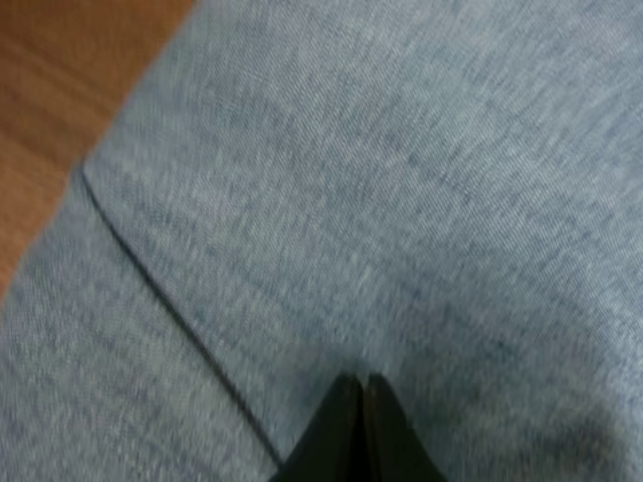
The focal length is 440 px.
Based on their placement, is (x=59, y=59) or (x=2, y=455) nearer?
(x=2, y=455)

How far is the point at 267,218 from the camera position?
0.128m

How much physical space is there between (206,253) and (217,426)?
4.7cm

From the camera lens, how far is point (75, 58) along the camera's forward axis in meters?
0.153

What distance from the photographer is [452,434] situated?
0.111 m

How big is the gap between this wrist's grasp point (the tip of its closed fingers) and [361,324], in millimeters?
27

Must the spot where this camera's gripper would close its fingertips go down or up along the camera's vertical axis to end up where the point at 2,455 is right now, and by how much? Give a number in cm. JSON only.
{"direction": "down", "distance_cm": 2.3}

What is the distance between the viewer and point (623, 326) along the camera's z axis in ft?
0.357

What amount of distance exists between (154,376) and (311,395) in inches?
1.70

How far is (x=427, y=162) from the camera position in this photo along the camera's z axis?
0.125 metres

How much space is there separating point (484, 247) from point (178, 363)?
90 millimetres

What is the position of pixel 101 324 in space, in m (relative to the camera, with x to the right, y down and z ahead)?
(-0.061, 0.023, 0.128)

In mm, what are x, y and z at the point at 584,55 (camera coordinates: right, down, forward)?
(79, -56, 123)

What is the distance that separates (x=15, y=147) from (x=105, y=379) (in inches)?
3.15

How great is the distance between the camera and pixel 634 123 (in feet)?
0.389

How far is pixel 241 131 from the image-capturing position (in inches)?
5.33

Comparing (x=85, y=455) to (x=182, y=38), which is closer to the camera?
(x=85, y=455)

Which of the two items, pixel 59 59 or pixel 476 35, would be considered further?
pixel 59 59

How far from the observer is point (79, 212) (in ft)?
0.450

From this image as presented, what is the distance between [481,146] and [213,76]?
8.5 cm

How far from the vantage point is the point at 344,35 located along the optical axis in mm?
133

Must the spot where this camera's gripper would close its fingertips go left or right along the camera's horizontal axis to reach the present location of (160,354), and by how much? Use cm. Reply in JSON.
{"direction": "left", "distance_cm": 5.3}

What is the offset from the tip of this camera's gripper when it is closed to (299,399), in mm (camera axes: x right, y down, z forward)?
(-14, 8, 22)

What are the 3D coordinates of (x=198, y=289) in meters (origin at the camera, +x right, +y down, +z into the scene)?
(-0.034, 0.014, 0.126)

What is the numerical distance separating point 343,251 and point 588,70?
91mm
